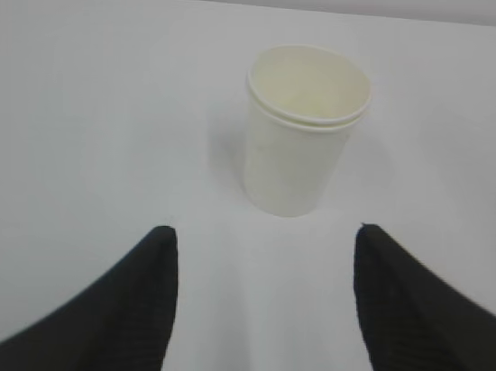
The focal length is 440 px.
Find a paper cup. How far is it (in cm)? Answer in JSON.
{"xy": [300, 142], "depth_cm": 22.2}
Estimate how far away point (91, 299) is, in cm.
7.9
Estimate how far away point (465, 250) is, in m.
0.27
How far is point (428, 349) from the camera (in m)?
0.07
